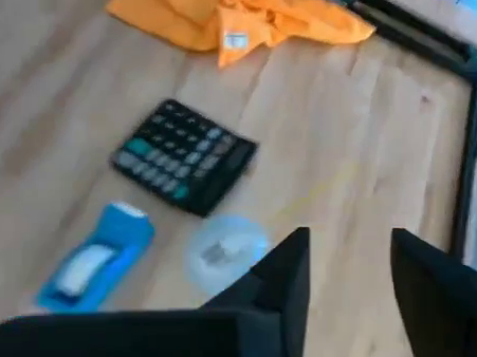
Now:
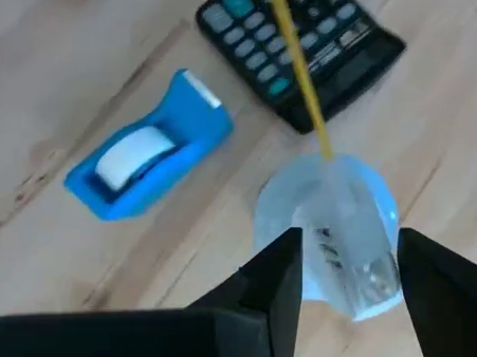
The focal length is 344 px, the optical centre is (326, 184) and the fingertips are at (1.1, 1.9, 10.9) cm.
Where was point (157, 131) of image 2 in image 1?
[98, 246]
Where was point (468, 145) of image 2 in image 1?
[323, 191]
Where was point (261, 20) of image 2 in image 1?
[157, 153]
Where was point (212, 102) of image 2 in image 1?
[136, 215]
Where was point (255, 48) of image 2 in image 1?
[157, 171]
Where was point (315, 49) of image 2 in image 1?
[199, 161]
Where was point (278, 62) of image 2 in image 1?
[176, 176]
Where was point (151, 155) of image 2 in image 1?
[97, 263]
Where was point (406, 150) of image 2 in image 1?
[282, 206]
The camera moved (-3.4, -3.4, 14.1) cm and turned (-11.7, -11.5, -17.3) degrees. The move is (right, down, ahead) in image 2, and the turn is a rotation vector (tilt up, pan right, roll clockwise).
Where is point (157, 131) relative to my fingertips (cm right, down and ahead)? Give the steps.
Same point in image 1: (98, 246)
Lens distortion: small
Without the rotation = (98, 246) rotated by (11.7, 11.5, 17.3) degrees = (188, 120)
Shift in x = 188 - 157 = 31 px
Pixels from centre = 188 - 326 = -138 px
Depth = (focal length * move right - pixels from centre * move ahead) / shift = (344 * (-3.4) - (-138) * 14.1) / 31 = (-1169.6 - (-1945.8)) / 31 = 776.2 / 31 = 25.0 cm
Right of the camera = (x - centre x) * depth / focal length = (157 - 326) * 25.0 / 344 = -12.3 cm
Down from the camera = (y - centre y) * depth / focal length = (131 - 184) * 25.0 / 344 = -3.9 cm
From the fingertips = (right, down, depth) - fingertips = (-12.3, -3.9, 25.0) - (1.1, 1.9, 10.9) = (-13.4, -5.8, 14.1) cm
Would closing now pinch that exact spot? no
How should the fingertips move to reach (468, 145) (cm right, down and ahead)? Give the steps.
Same point in image 1: (323, 191)
Lens distortion: small
Without the rotation = (323, 191) rotated by (11.7, 11.5, 17.3) degrees = (401, 130)
Shift in x = 401 - 468 = -67 px
Pixels from centre = 401 - 326 = 75 px
Depth = (focal length * move right - pixels from centre * move ahead) / shift = (344 * (-3.4) - 75 * 14.1) / (-67) = (-1169.6 - 1057.5) / (-67) = -2227.1 / (-67) = 33.2 cm
Right of the camera = (x - centre x) * depth / focal length = (468 - 326) * 33.2 / 344 = 13.7 cm
Down from the camera = (y - centre y) * depth / focal length = (145 - 184) * 33.2 / 344 = -3.8 cm
From the fingertips = (right, down, depth) - fingertips = (13.7, -3.8, 33.2) - (1.1, 1.9, 10.9) = (12.6, -5.7, 22.3) cm
Would closing now pinch that exact spot? no
